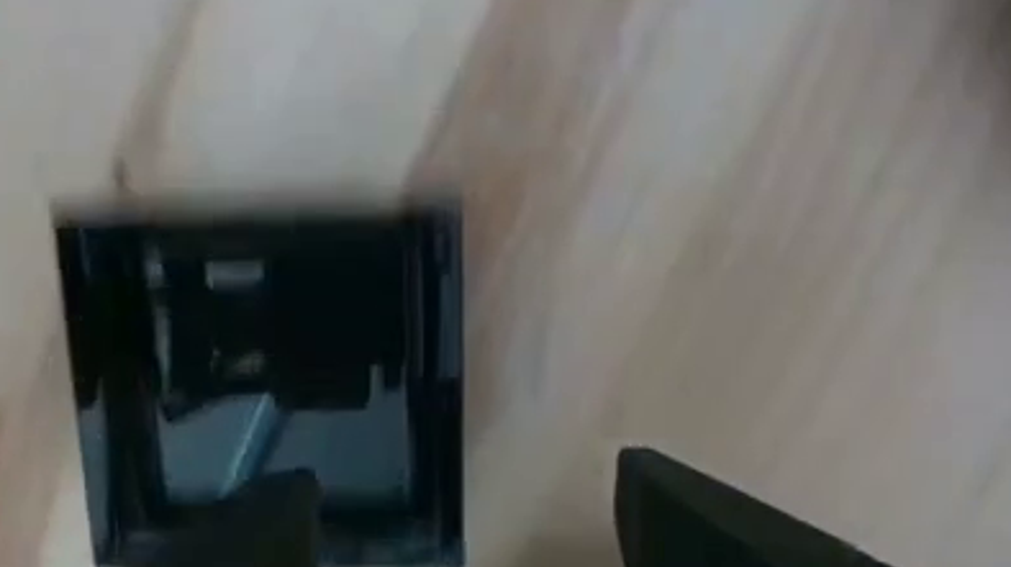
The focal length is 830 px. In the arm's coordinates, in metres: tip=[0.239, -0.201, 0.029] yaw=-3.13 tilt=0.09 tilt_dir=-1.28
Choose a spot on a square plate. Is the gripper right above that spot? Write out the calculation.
Square plate: at (263, 388)
Where the gripper would land: (448, 393)
Gap right in the image ≈ -0.032 m
Gap up in the image ≈ 0.000 m
Image right, in the arm's axes = (cos(yaw), sin(yaw)) = (cos(-3.13), sin(-3.13)) = (-1.000, -0.012)
Image up, in the arm's axes = (-sin(yaw), cos(yaw)) = (0.012, -1.000)
Move = gap right · image right + gap up · image up = -0.032 · (-1.000, -0.012) + 0.000 · (0.012, -1.000) = (0.032, 0.000) m
Target = tip + move = (0.239, -0.201) + (0.032, 0.000) = (0.271, -0.201) m
Distance to move = √(0.032² + 0.000²) = 0.032 m
Lined up (within 0.02 m)? 0.032 ≥ 0.02, so no
